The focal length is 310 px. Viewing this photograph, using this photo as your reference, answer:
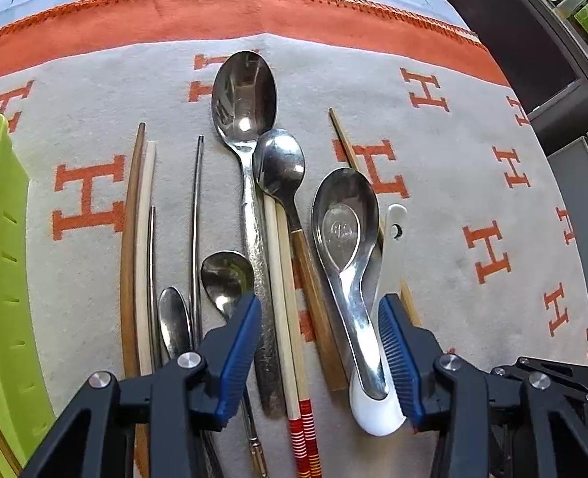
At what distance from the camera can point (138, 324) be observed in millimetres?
133

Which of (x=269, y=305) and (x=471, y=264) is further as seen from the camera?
(x=471, y=264)

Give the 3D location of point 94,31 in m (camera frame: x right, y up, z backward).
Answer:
(-0.163, 0.160, -0.167)

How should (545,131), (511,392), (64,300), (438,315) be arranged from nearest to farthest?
1. (511,392)
2. (64,300)
3. (438,315)
4. (545,131)

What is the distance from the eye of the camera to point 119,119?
158 mm

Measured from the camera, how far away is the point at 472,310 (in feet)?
0.62

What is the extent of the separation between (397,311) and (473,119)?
0.24 metres

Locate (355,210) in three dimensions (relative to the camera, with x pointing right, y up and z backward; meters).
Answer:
(0.035, 0.016, -0.173)

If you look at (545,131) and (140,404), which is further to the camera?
(545,131)

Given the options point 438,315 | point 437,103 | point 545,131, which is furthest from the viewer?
point 545,131

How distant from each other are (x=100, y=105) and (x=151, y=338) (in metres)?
0.14

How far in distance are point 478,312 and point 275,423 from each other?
0.15 meters

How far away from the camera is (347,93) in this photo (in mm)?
210

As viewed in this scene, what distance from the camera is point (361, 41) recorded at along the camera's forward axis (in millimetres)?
236

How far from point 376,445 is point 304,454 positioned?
0.148ft

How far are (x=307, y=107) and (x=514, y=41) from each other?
0.70 m

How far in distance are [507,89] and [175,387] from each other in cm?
44.3

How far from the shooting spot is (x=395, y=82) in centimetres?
23.0

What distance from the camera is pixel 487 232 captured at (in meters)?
0.21

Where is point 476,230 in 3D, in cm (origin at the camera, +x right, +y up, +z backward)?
(13.9, 0.6, -20.9)

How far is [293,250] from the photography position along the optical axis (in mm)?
166

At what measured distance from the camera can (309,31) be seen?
22.0cm

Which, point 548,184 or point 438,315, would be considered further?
point 548,184
